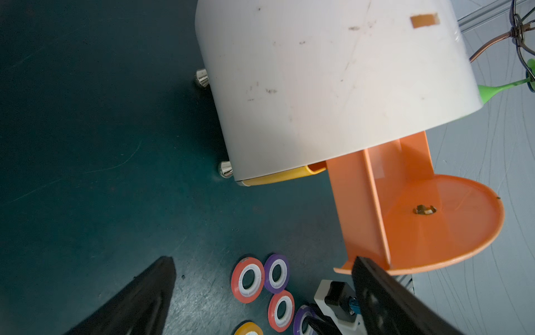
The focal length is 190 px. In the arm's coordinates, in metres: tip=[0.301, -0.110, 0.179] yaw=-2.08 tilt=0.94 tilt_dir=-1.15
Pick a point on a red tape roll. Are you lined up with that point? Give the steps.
Red tape roll: at (246, 294)
Going straight down, the gripper lands at: (175, 236)
Error right in the picture ≈ 0.100 m
Error up in the picture ≈ -0.081 m
Picture right, in the arm's axes = (cos(yaw), sin(yaw)) = (cos(-2.08), sin(-2.08)) = (-0.487, -0.873)
Picture up, in the arm's axes = (-sin(yaw), cos(yaw)) = (0.873, -0.487)
Move = error right * picture right + error up * picture up = 0.100 * (-0.487, -0.873) + (-0.081) * (0.873, -0.487) = (-0.119, -0.048) m
Target = tip + move = (0.301, -0.110) + (-0.119, -0.048) = (0.182, -0.158) m
Distance to move = sqrt((-0.119)^2 + (-0.048)^2) = 0.128 m
Lined up (within 0.02 m)? 0.128 >= 0.02, so no
